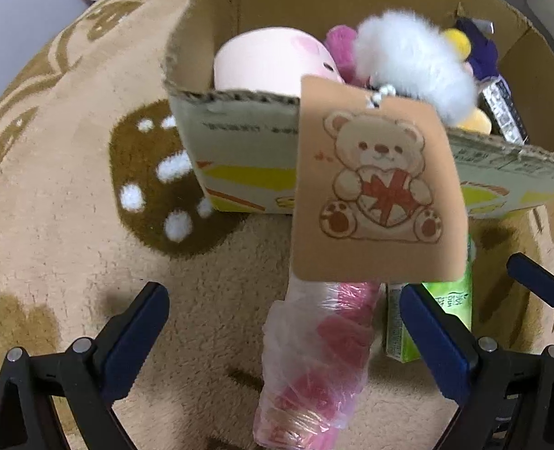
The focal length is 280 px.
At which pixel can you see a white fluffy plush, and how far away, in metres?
[412, 53], 0.071 metres

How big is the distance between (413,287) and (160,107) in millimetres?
185

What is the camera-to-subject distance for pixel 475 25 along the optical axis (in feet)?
0.421

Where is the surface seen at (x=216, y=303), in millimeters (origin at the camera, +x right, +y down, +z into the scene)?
(-33, 44, 149)

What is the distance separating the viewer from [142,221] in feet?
0.498

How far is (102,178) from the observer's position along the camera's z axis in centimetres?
15.5

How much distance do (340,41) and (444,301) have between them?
0.168 meters

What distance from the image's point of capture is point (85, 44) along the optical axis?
207 mm

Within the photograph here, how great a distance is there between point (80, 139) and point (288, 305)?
180 millimetres

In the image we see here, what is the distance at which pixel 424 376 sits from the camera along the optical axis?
0.479 feet

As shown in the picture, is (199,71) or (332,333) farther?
(332,333)

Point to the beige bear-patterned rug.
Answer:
(38, 204)

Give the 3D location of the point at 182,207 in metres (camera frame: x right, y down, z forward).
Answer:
(-0.056, -0.010, 0.160)

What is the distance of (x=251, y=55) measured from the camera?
0.102 m

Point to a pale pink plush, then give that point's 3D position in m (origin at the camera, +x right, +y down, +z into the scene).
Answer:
(266,56), at (-0.005, -0.069, 0.101)

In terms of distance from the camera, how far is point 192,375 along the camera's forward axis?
135mm

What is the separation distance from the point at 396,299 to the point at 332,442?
88 mm

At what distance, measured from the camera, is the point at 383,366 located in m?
0.146

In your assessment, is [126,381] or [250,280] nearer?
[126,381]

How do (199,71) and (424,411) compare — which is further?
(424,411)
